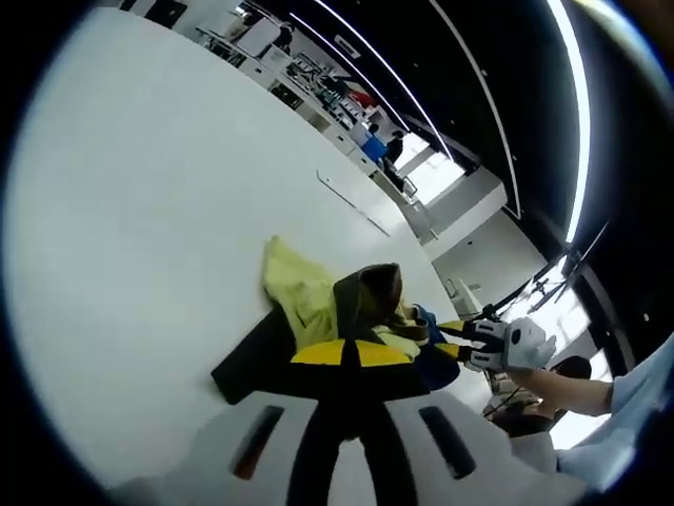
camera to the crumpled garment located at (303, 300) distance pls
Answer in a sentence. It's about 8.0 inches away.
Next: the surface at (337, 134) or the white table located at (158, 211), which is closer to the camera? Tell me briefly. The white table located at (158, 211), it seems.
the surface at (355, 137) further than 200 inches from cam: no
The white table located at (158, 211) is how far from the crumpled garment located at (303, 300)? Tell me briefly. Just about 6.1 inches.
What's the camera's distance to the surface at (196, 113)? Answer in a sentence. Its depth is about 9.6 inches.
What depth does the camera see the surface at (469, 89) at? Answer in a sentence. It's 96.6 inches away.
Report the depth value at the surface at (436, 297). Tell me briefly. Looks like 26.2 inches.
